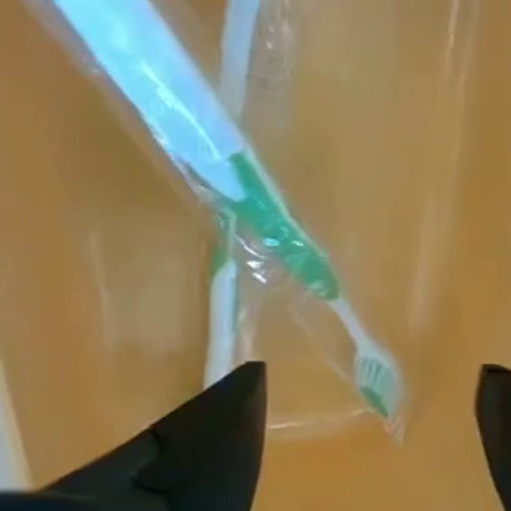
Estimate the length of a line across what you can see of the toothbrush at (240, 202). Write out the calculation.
Actual span ≈ 1.9 cm
Opposite edges: (218, 219), (271, 179)
Span in the image = √((271 − 218)² + (219 − 179)²) = 66 px
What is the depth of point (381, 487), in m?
0.183
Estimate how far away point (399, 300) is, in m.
0.185
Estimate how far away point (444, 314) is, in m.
0.183
